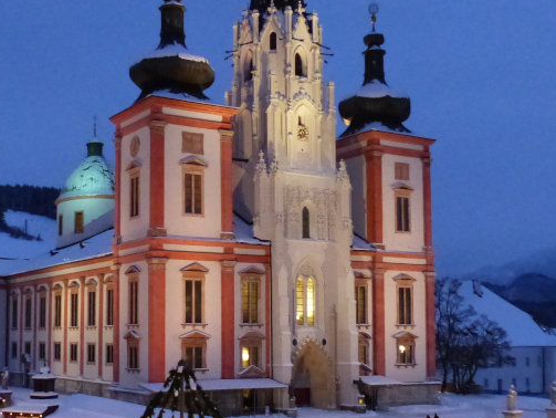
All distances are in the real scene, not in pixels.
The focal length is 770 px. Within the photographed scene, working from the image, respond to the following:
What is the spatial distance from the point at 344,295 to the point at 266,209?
6632 mm

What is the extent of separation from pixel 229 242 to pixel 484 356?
27.8m

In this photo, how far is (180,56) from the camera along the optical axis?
139 feet

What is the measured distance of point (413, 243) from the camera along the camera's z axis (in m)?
49.5

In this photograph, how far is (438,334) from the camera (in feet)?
200

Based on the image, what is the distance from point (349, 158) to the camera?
167ft

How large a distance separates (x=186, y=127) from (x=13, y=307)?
25941 mm

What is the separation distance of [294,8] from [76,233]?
26.9 m

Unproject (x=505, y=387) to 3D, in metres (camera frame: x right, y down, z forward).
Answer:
(19.69, 15.53, 67.10)

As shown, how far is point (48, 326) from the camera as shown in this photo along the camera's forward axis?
168 ft

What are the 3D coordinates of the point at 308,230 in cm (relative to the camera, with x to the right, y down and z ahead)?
(173, 126, 4420)

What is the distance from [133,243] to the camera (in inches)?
1618

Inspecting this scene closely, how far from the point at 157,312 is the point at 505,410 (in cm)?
1774

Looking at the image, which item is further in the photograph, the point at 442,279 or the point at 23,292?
the point at 442,279

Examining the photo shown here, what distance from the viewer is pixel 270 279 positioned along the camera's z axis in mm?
42684

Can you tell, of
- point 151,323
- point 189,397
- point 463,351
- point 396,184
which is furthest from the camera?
point 463,351

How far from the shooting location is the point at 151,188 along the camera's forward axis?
132 ft

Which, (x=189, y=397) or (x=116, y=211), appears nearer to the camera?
(x=189, y=397)

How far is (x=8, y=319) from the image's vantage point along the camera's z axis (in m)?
59.7

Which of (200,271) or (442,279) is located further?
(442,279)

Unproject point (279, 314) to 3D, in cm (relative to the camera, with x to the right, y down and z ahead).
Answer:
(4, 576, 4162)

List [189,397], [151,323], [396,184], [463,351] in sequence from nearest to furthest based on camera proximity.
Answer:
[189,397] → [151,323] → [396,184] → [463,351]

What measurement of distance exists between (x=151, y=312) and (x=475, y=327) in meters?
34.2
